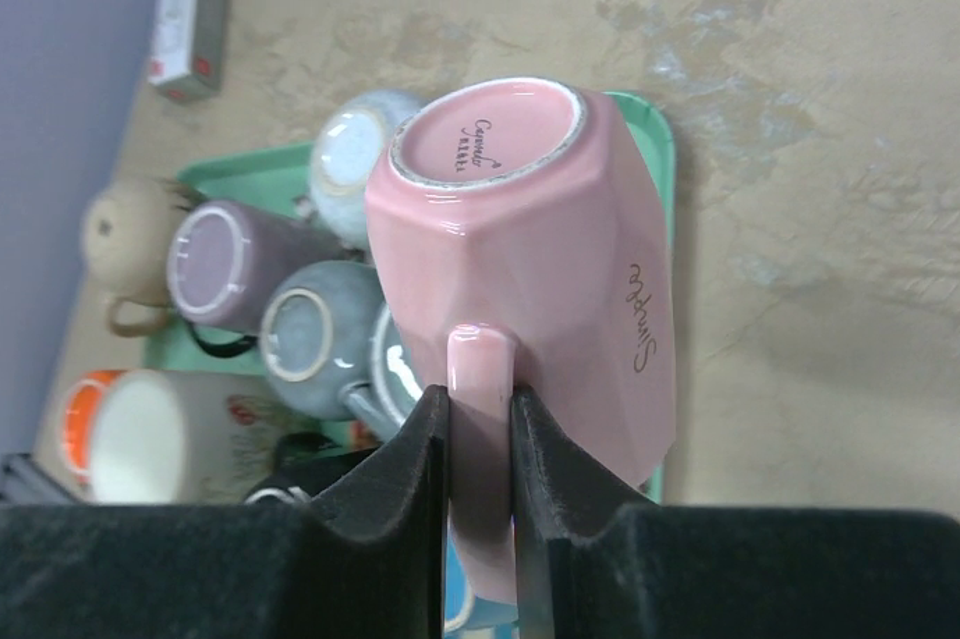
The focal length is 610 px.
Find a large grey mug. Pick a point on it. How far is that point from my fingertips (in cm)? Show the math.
Where the fingertips would meet: pixel (482, 397), depth ≈ 15.0 cm
Large grey mug: pixel (323, 305), depth ≈ 33.0 cm
Forward = object depth − fingertip depth = 33.0 − 15.0 = 18.0 cm
Right of the fingertips ≈ -8.8 cm
Down from the fingertips ≈ -3.2 cm
Straight-line distance = √(forward² + right² + down²) = √(18.0² + (-8.8)² + (-3.2)²) = 20.3 cm
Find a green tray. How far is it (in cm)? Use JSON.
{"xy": [258, 178], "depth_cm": 50.0}
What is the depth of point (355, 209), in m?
0.336
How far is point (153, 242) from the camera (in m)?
0.432
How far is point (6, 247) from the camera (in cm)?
57.2
